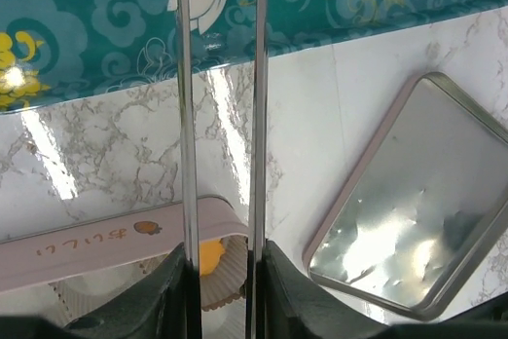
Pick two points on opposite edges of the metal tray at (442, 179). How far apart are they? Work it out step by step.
True span ≈ 19.0 cm
Opposite edges: (365, 298), (486, 112)
Apparent span = sqrt((486 - 365)^2 + (298 - 112)^2) = 222 px
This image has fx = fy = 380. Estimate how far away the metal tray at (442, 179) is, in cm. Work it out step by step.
Distance = focal length * true span / apparent span = 380 * 19.0 / 222 = 32.5 cm
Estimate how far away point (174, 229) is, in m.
0.23
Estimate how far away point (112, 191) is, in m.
0.25
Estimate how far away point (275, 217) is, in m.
0.29
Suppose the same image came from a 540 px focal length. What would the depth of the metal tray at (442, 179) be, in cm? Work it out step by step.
Distance = focal length * true span / apparent span = 540 * 19.0 / 222 = 46.2 cm
